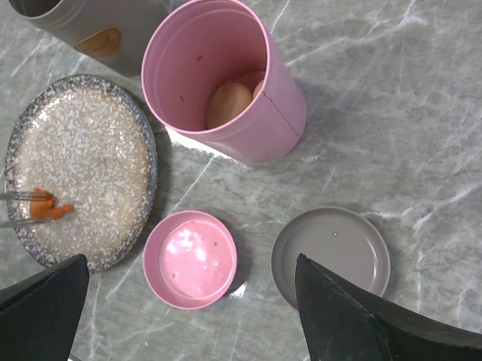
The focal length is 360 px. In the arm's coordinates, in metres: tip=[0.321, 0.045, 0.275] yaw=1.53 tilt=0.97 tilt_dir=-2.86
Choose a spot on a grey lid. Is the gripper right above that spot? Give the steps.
Grey lid: at (335, 237)
Spot straight below the gripper: (301, 241)
Gap right in the image: about 0.034 m
Gap up in the image: about 0.004 m
Image right, in the arm's axes = (cos(yaw), sin(yaw)) = (cos(1.53), sin(1.53)) = (0.041, 0.999)
Image up, in the arm's axes = (-sin(yaw), cos(yaw)) = (-0.999, 0.041)
Move = gap right * image right + gap up * image up = 0.034 * (0.041, 0.999) + 0.004 * (-0.999, 0.041) = (-0.003, 0.034) m
Goal = tip + move = (0.321, 0.045) + (-0.003, 0.034) = (0.318, 0.079) m
Length of the move = sqrt((-0.003)^2 + 0.034^2) = 0.034 m
Lined up (within 0.02 m)? 0.034 >= 0.02, so no
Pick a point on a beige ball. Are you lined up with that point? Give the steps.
Beige ball: at (230, 98)
Spot straight below the gripper: (301, 241)
Gap right in the image: about -0.064 m
Gap up in the image: about 0.149 m
Image right, in the arm's axes = (cos(yaw), sin(yaw)) = (cos(1.53), sin(1.53)) = (0.041, 0.999)
Image up, in the arm's axes = (-sin(yaw), cos(yaw)) = (-0.999, 0.041)
Move = gap right * image right + gap up * image up = -0.064 * (0.041, 0.999) + 0.149 * (-0.999, 0.041) = (-0.151, -0.058) m
Goal = tip + move = (0.321, 0.045) + (-0.151, -0.058) = (0.170, -0.013) m
Length of the move = sqrt((-0.151)^2 + (-0.058)^2) = 0.162 m
Lined up (within 0.02 m)? 0.162 >= 0.02, so no
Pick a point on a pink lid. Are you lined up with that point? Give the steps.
Pink lid: at (190, 250)
Spot straight below the gripper: (301, 241)
Gap right in the image: about -0.130 m
Gap up in the image: about -0.013 m
Image right, in the arm's axes = (cos(yaw), sin(yaw)) = (cos(1.53), sin(1.53)) = (0.041, 0.999)
Image up, in the arm's axes = (-sin(yaw), cos(yaw)) = (-0.999, 0.041)
Move = gap right * image right + gap up * image up = -0.130 * (0.041, 0.999) + (-0.013) * (-0.999, 0.041) = (0.008, -0.130) m
Goal = tip + move = (0.321, 0.045) + (0.008, -0.130) = (0.329, -0.085) m
Length of the move = sqrt(0.008^2 + (-0.130)^2) = 0.130 m
Lined up (within 0.02 m)? 0.130 >= 0.02, so no
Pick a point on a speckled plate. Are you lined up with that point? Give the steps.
Speckled plate: at (81, 143)
Spot straight below the gripper: (301, 241)
Gap right in the image: about -0.299 m
Gap up in the image: about 0.132 m
Image right, in the arm's axes = (cos(yaw), sin(yaw)) = (cos(1.53), sin(1.53)) = (0.041, 0.999)
Image up, in the arm's axes = (-sin(yaw), cos(yaw)) = (-0.999, 0.041)
Move = gap right * image right + gap up * image up = -0.299 * (0.041, 0.999) + 0.132 * (-0.999, 0.041) = (-0.144, -0.293) m
Goal = tip + move = (0.321, 0.045) + (-0.144, -0.293) = (0.177, -0.248) m
Length of the move = sqrt((-0.144)^2 + (-0.293)^2) = 0.326 m
Lined up (within 0.02 m)? 0.326 >= 0.02, so no
